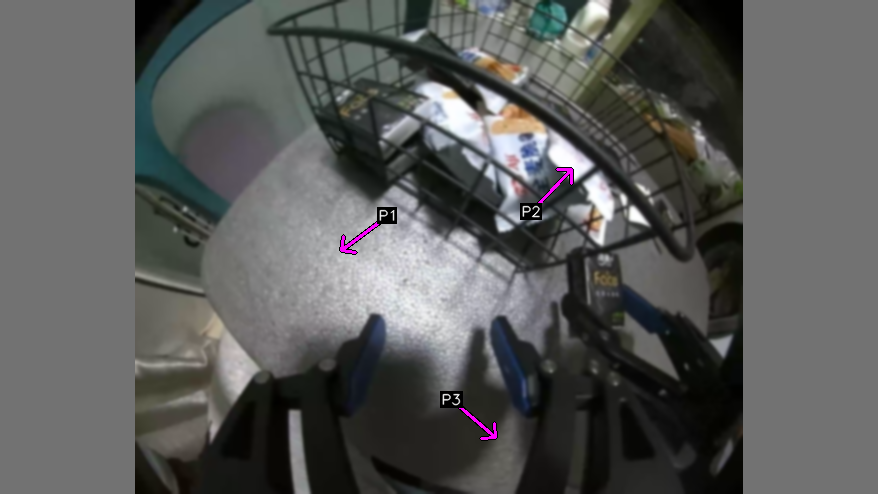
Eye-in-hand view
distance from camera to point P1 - 5.7 in
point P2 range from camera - 3.7 in
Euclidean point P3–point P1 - 6.8 in
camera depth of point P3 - 5.2 in
